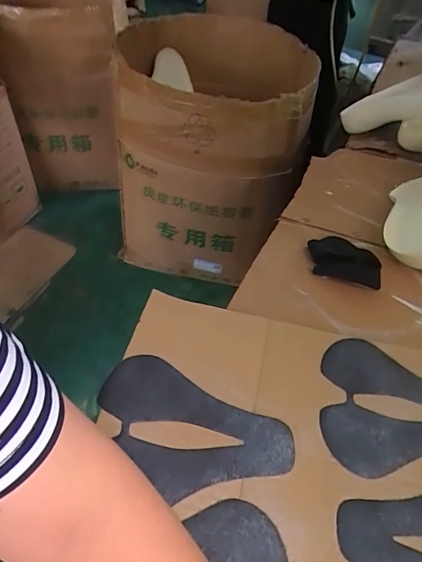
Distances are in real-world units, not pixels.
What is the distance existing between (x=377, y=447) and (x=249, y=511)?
0.597 ft

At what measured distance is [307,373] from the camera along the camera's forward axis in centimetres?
57.3

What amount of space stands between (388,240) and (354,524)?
501 mm

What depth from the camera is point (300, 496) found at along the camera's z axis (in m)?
0.471

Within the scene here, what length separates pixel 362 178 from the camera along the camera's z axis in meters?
0.966

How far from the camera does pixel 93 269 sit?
5.642 feet

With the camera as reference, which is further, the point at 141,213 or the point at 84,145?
the point at 84,145

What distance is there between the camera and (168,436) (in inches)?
19.31

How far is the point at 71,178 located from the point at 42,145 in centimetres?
17.7

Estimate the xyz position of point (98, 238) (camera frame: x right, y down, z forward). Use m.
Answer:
(-0.508, -0.191, 1.834)

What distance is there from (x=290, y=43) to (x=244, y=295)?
1054mm

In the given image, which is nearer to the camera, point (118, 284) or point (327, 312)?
point (327, 312)

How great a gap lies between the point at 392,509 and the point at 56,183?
1.814 m

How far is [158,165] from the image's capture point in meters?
1.232

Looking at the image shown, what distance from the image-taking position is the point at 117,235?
1.789m

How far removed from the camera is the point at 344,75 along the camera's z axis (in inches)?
91.46

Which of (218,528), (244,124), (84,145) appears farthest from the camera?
(84,145)

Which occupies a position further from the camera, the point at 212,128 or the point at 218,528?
the point at 212,128

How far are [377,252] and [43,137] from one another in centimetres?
146.3

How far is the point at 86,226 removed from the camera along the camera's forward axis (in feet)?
6.040

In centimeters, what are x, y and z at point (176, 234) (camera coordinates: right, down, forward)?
(-12.1, -16.5, 143.2)

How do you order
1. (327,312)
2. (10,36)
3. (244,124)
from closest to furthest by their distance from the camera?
(327,312), (244,124), (10,36)

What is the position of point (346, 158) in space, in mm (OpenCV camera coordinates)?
(349, -315, 1047)
